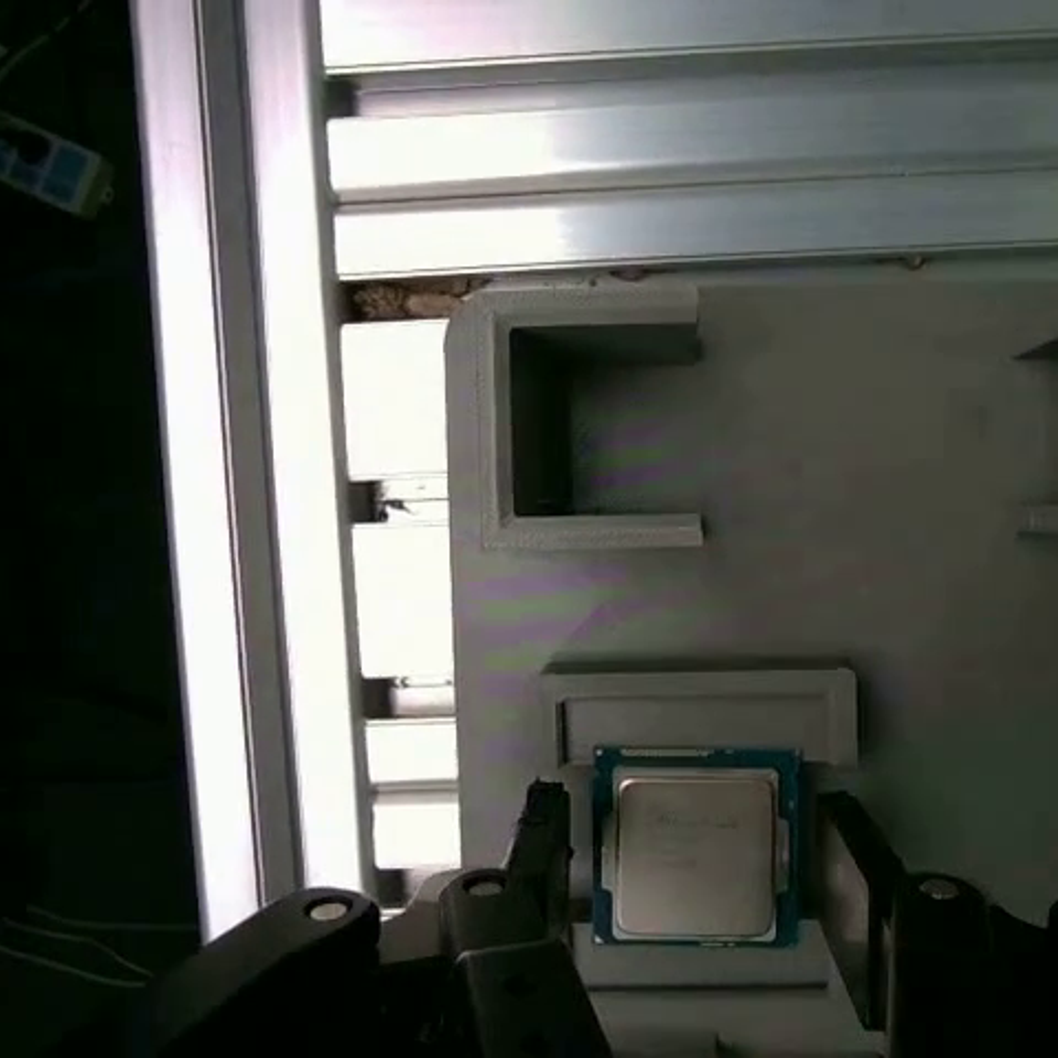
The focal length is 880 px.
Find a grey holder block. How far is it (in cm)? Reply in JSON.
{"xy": [801, 710], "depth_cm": 15.9}
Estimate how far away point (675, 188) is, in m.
0.17
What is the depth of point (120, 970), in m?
1.06
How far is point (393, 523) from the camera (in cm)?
17.6
